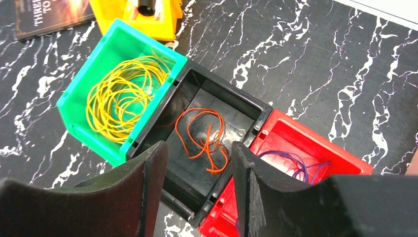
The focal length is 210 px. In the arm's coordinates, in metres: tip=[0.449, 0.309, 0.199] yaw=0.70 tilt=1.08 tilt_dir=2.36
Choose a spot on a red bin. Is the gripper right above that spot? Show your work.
Red bin: pixel (296, 133)
Where the gripper would land: (221, 155)
Error right in the picture: about 0.093 m
Error up in the picture: about 0.022 m
Picture right, in the arm's axes = (cos(yaw), sin(yaw)) = (cos(0.70), sin(0.70)) = (0.765, 0.644)
Picture up, in the arm's axes = (-sin(yaw), cos(yaw)) = (-0.644, 0.765)
Move = error right * picture right + error up * picture up = 0.093 * (0.765, 0.644) + 0.022 * (-0.644, 0.765) = (0.057, 0.077) m
Target = tip + move = (0.449, 0.309) + (0.057, 0.077) = (0.506, 0.386) m
Distance to move = sqrt(0.057^2 + 0.077^2) = 0.096 m
Lined up (within 0.02 m)? 0.096 >= 0.02, so no
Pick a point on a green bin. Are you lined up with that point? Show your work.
Green bin: pixel (74, 94)
Where the gripper would land: (221, 155)
Error right in the picture: about -0.190 m
Error up in the picture: about 0.080 m
Picture right, in the arm's axes = (cos(yaw), sin(yaw)) = (cos(0.70), sin(0.70)) = (0.765, 0.644)
Picture up, in the arm's axes = (-sin(yaw), cos(yaw)) = (-0.644, 0.765)
Move = error right * picture right + error up * picture up = -0.190 * (0.765, 0.644) + 0.080 * (-0.644, 0.765) = (-0.197, -0.061) m
Target = tip + move = (0.449, 0.309) + (-0.197, -0.061) = (0.252, 0.248) m
Distance to move = sqrt((-0.197)^2 + (-0.061)^2) = 0.206 m
Lined up (within 0.02 m)? 0.206 >= 0.02, so no
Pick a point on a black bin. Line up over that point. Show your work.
Black bin: pixel (246, 106)
Where the gripper would land: (221, 155)
Error right in the picture: about 0.038 m
Error up in the picture: about 0.059 m
Picture right, in the arm's axes = (cos(yaw), sin(yaw)) = (cos(0.70), sin(0.70)) = (0.765, 0.644)
Picture up, in the arm's axes = (-sin(yaw), cos(yaw)) = (-0.644, 0.765)
Move = error right * picture right + error up * picture up = 0.038 * (0.765, 0.644) + 0.059 * (-0.644, 0.765) = (-0.009, 0.070) m
Target = tip + move = (0.449, 0.309) + (-0.009, 0.070) = (0.440, 0.379) m
Distance to move = sqrt((-0.009)^2 + 0.070^2) = 0.071 m
Lined up before moving (within 0.02 m)? 0.071 >= 0.02, so no
